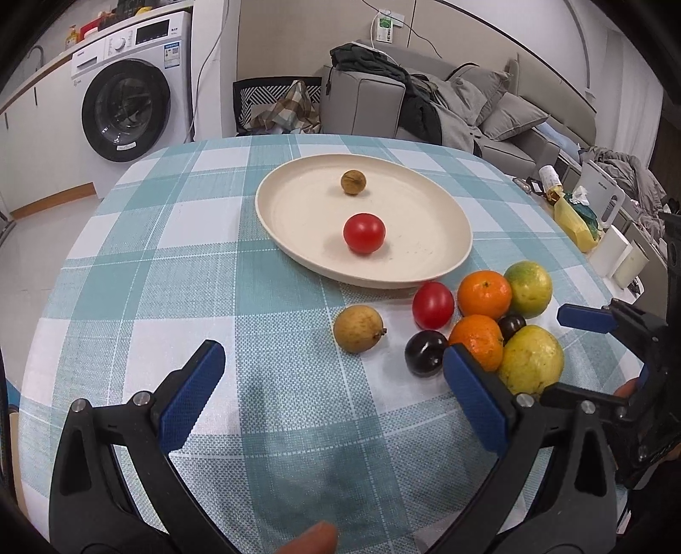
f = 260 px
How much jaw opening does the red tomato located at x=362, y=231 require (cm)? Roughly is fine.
3 centimeters
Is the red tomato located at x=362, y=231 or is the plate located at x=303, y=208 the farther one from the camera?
the plate
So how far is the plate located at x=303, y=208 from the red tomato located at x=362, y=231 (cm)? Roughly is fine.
7 centimeters
